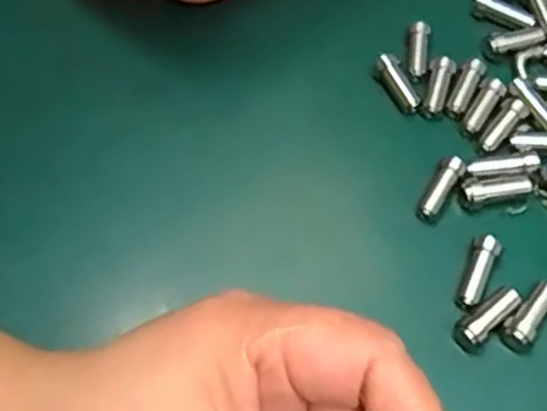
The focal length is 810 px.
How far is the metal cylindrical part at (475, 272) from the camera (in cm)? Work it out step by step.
Edges: (491, 234), (463, 311)
Real span ≈ 3.0 cm
Apparent span = √((491 - 463)² + (311 - 234)²) = 82 px
Distance from the camera = focal length · real span / apparent span = 810 · 3.0 / 82 = 29.6 cm
